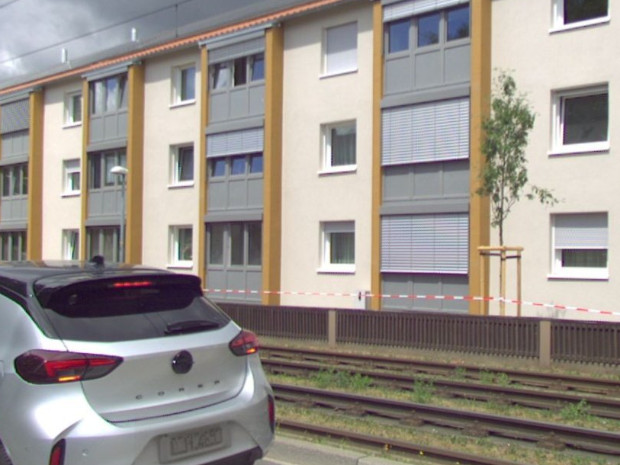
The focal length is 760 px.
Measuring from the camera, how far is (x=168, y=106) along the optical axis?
25728 millimetres

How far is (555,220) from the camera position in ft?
55.1

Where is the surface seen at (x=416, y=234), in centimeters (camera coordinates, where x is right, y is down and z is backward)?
(259, 5, -1841)

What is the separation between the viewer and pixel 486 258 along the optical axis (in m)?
17.5

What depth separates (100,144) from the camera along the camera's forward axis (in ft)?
90.4

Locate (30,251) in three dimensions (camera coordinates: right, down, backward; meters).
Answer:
(-11.22, 0.77, -30.51)

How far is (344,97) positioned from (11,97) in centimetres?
1793

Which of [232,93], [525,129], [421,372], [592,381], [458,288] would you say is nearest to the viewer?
[592,381]

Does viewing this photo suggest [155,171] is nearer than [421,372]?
No

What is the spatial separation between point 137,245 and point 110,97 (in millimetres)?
6217

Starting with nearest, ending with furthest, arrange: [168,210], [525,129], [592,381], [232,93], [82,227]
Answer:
[592,381] < [525,129] < [232,93] < [168,210] < [82,227]

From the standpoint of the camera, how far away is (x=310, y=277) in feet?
69.7

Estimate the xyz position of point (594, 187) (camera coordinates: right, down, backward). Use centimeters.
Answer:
(600, -92, -1608)

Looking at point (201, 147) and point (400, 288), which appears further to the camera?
point (201, 147)

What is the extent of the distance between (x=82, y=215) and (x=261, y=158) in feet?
30.8

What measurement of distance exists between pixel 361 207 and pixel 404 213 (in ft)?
6.00

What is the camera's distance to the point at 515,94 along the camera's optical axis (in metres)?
17.3

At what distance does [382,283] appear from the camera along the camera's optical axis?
1913 centimetres

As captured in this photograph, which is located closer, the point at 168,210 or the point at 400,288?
the point at 400,288

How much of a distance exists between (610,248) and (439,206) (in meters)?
4.00

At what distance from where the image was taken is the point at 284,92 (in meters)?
22.1

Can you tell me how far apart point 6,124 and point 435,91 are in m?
21.5

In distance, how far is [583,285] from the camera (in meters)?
16.2
